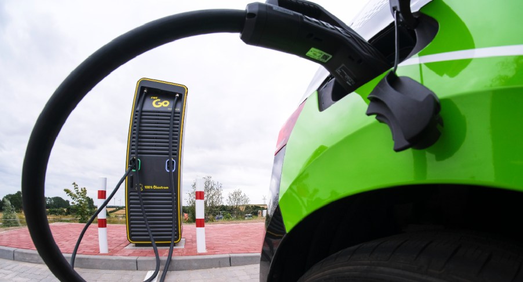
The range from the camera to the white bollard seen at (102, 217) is 414.7 centimeters.
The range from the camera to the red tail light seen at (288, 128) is 157.6 centimeters.
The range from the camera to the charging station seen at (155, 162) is 443.7 centimeters.
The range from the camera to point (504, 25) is 107.5 centimeters.
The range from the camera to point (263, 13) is 120.9 centimeters.
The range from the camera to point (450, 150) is 105.4 centimeters.
